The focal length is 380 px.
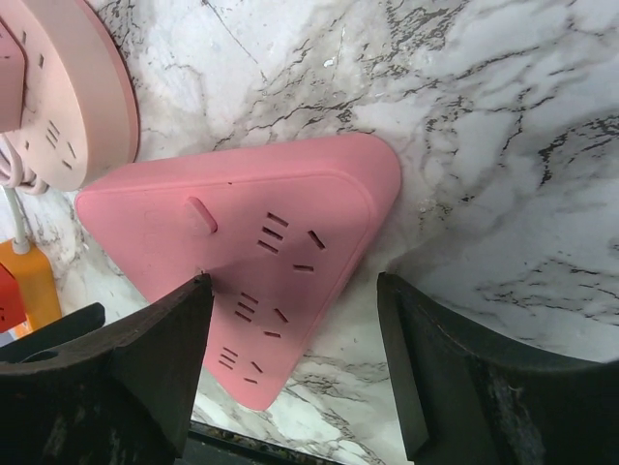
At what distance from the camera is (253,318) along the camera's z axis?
0.502ft

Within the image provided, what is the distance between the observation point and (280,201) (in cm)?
11.3

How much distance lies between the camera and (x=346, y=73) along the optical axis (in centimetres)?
12.5

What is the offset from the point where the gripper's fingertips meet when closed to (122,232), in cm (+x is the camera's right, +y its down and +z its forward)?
(-7.4, -2.0, 0.9)

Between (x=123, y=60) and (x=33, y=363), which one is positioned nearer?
(x=33, y=363)

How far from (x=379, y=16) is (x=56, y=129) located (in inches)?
6.52

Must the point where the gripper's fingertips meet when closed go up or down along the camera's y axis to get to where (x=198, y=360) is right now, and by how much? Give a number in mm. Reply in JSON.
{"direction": "down", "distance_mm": 24}

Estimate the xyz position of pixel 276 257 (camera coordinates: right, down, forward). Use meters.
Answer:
(-0.012, 0.007, 0.128)

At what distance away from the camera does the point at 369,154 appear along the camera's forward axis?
0.112m

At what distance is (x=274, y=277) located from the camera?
13.4cm

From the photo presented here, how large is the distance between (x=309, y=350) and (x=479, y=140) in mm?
134

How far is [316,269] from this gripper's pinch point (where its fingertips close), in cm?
2.7

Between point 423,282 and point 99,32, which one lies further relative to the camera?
point 99,32

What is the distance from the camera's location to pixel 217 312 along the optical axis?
0.162m

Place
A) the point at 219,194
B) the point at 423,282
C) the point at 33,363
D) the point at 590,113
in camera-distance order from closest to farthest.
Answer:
the point at 33,363
the point at 590,113
the point at 219,194
the point at 423,282

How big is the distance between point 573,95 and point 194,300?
0.408ft

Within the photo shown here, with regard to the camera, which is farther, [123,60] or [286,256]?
[123,60]

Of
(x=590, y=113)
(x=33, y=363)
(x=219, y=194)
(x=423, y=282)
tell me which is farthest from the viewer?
(x=423, y=282)

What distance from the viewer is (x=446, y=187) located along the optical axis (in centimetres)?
12.3

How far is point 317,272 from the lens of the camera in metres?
0.125

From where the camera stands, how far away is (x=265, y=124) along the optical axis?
15.2 cm

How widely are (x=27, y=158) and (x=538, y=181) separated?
10.26 inches

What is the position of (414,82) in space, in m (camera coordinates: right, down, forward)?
(0.031, -0.046, 0.115)

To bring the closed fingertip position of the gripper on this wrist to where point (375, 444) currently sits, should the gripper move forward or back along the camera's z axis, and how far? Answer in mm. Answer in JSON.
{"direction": "forward", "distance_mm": 55}

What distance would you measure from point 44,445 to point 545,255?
0.426 ft

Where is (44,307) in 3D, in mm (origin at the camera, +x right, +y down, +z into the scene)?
(-280, 75, 391)

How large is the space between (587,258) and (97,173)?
8.47 inches
